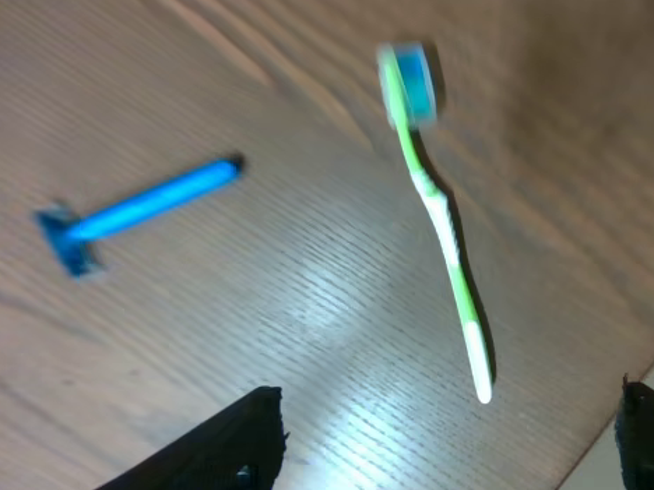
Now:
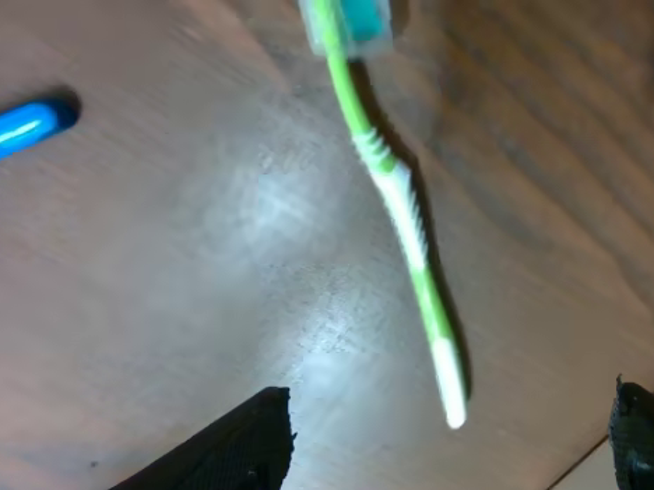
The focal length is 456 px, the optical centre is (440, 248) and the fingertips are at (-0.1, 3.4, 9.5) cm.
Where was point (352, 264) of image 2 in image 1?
[407, 270]
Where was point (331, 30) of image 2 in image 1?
[401, 110]
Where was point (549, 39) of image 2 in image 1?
[533, 114]
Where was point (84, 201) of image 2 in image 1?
[235, 226]
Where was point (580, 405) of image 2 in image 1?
[584, 388]
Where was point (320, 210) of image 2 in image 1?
[387, 230]
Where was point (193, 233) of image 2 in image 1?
[300, 246]
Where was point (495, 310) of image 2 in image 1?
[509, 301]
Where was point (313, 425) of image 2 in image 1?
[371, 408]
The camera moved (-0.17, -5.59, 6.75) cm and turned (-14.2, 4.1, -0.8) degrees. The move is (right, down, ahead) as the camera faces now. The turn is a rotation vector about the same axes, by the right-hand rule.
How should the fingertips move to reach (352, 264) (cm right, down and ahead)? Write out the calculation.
In image 1: (407, 270)
Lens distortion: small
With the camera's turn undone = (407, 270) rotated by (14.2, -4.1, 0.8) degrees = (373, 155)
Disparity in y = 155 − 264 = -109 px
Pixels from centre = 155 − 248 = -93 px
Depth = (focal length × move down − pixels from centre × move ahead) / disparity = (456 × (-5.59) − (-93) × 6.75) / (-109) = (-2549.04 − (-627.75)) / (-109) = -1921.29 / (-109) = 17.6 cm
Right of the camera = (x − centre x) × depth / focal length = (352 − 440) × 17.6 / 456 = -3.4 cm
Down from the camera = (y − centre y) × depth / focal length = (264 − 248) × 17.6 / 456 = 0.6 cm
From the fingertips = (right, down, depth) − fingertips = (-3.4, 0.6, 17.6) − (-0.1, 3.4, 9.5) = (-3.3, -2.8, 8.1) cm
Between the fingers? no
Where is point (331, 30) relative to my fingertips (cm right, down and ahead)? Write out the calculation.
In image 1: (401, 110)
Lens distortion: small
With the camera's turn undone = (401, 110) rotated by (14.2, -4.1, 0.8) degrees = (364, -29)
Disparity in y = -29 − 30 = -59 px
Pixels from centre = -29 − 248 = -277 px
Depth = (focal length × move down − pixels from centre × move ahead) / disparity = (456 × (-5.59) − (-277) × 6.75) / (-59) = (-2549.04 − (-1869.75)) / (-59) = -679.29 / (-59) = 11.5 cm
Right of the camera = (x − centre x) × depth / focal length = (331 − 440) × 11.5 / 456 = -2.7 cm
Down from the camera = (y − centre y) × depth / focal length = (30 − 248) × 11.5 / 456 = -5.5 cm
From the fingertips = (right, down, depth) − fingertips = (-2.7, -5.5, 11.5) − (-0.1, 3.4, 9.5) = (-2.6, -8.9, 2.0) cm
Between the fingers? no
